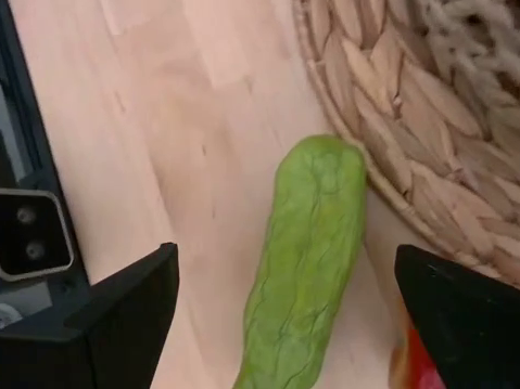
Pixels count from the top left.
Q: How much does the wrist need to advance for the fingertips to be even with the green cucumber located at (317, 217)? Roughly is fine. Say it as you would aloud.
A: Three centimetres
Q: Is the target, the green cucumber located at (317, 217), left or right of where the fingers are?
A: Right
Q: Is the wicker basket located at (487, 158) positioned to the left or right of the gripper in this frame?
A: Right
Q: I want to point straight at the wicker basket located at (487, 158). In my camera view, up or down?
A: Up
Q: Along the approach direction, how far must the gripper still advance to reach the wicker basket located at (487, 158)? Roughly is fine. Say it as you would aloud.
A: Six centimetres
